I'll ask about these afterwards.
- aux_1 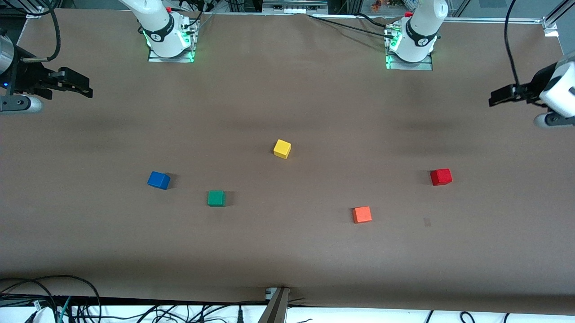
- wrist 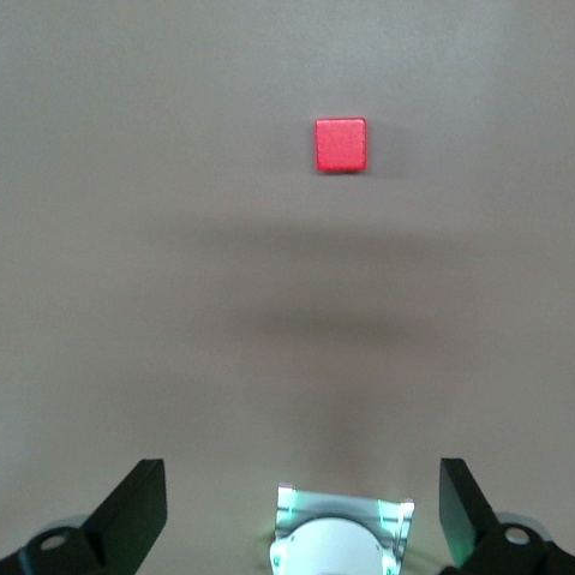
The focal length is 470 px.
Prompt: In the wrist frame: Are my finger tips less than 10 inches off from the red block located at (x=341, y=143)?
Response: No

